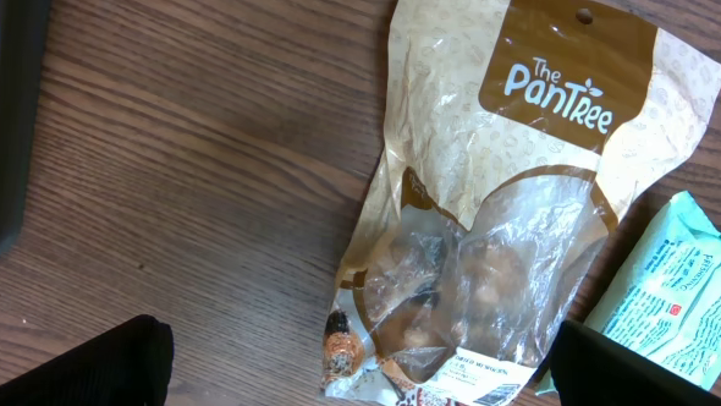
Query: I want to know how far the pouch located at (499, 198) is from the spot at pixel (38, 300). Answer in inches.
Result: 10.7 inches
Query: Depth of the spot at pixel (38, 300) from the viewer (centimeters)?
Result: 23.8 centimeters
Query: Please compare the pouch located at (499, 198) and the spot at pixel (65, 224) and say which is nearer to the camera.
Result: The pouch located at (499, 198)
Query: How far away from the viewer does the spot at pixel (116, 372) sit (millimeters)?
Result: 78 millimeters
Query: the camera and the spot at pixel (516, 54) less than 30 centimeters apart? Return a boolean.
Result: True
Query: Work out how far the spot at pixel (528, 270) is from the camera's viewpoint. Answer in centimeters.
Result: 18.2 centimeters
